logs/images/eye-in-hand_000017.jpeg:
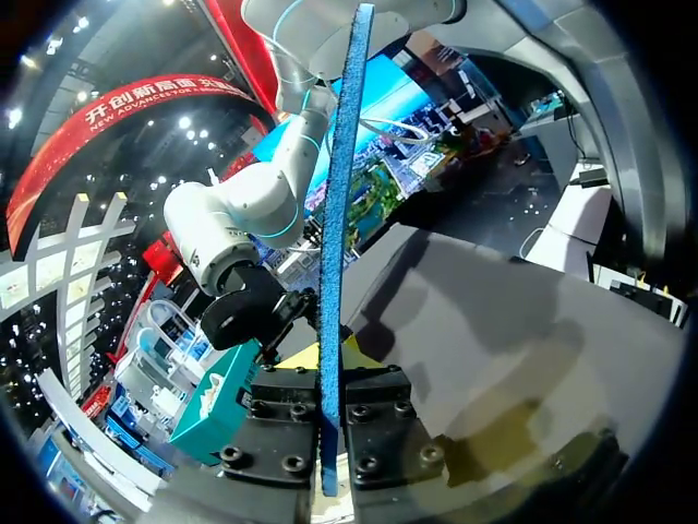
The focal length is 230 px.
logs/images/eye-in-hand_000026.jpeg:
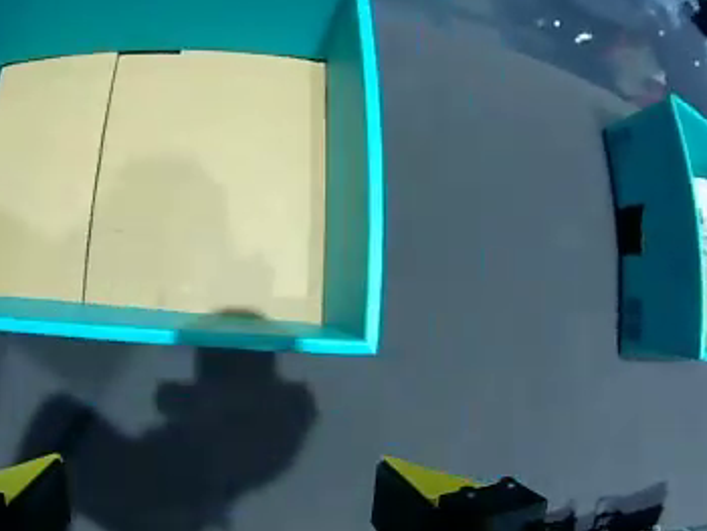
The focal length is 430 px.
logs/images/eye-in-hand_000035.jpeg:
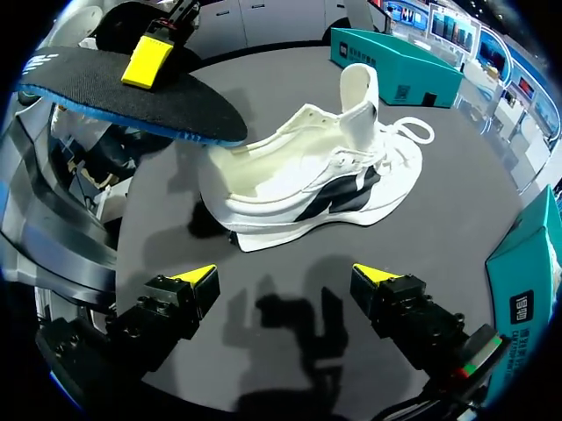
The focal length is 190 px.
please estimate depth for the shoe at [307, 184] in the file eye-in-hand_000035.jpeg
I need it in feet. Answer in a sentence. The depth is 0.5 feet.
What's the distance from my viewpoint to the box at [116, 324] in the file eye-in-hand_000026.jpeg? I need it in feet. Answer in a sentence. The camera is 0.7 feet from the box at [116, 324] in the file eye-in-hand_000026.jpeg.
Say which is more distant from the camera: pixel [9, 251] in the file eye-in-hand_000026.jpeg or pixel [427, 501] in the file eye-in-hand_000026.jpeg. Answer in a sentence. It's pixel [9, 251] in the file eye-in-hand_000026.jpeg.
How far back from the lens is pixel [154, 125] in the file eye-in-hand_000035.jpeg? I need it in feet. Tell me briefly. Around 0.2 feet.
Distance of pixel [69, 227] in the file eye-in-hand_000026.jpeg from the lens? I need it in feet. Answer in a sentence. It's 1.1 feet away.
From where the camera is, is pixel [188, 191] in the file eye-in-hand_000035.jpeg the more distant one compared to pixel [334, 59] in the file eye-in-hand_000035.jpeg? no
